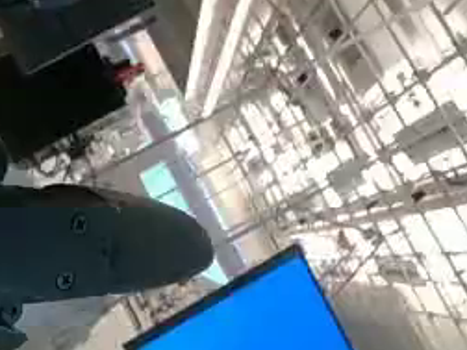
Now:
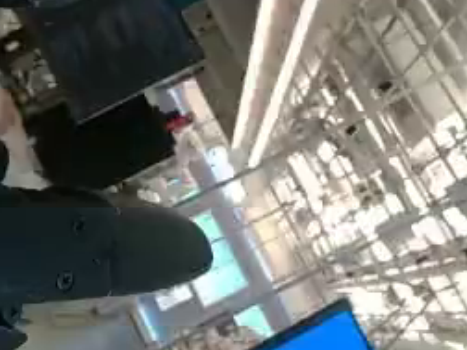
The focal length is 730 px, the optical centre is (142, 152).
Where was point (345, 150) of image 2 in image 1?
[296, 99]
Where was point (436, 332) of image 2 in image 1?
[385, 274]
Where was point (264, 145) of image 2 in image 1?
[216, 95]
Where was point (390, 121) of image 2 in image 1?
[340, 69]
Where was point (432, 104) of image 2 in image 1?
[381, 51]
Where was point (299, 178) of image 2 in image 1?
[251, 127]
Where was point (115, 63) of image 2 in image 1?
[63, 12]
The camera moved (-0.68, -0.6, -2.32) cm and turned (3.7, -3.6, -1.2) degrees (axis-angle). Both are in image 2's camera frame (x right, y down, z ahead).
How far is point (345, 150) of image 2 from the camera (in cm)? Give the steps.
Match in image 1: (296, 99)
Lens distortion: small
Corrected for the turn = (296, 99) rotated by (-3.7, 3.6, 1.2) degrees = (345, 150)
Disparity in x = 345 - 345 = 0 px, too small to triangulate
Depth by eye ≈ 552.4 cm
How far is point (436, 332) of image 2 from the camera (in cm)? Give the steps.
Match in image 1: (385, 274)
Lens distortion: small
Corrected for the turn = (385, 274) rotated by (-3.7, 3.6, 1.2) degrees = (438, 332)
Disparity in x = 438 - 436 = 2 px, too small to triangulate
Depth by eye ≈ 539.5 cm
